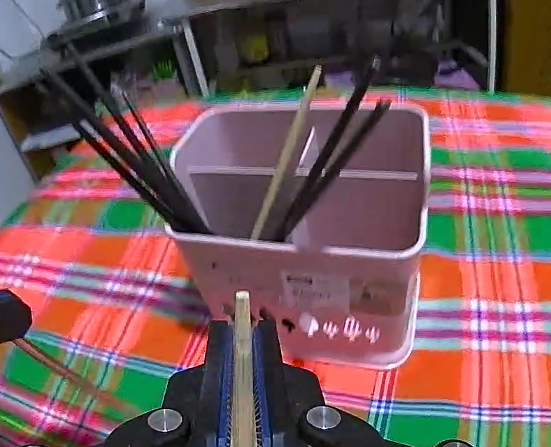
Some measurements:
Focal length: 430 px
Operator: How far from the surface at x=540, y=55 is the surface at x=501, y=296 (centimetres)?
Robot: ~151.5 centimetres.
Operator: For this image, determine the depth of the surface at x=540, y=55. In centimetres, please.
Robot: ~133.0 centimetres.
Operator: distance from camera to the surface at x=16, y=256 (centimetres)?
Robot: ~41.9 centimetres.
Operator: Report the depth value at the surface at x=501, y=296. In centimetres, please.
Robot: ~29.0 centimetres.
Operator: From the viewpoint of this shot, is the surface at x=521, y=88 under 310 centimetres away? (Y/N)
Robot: Y.
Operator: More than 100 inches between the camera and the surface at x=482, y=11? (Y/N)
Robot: N.
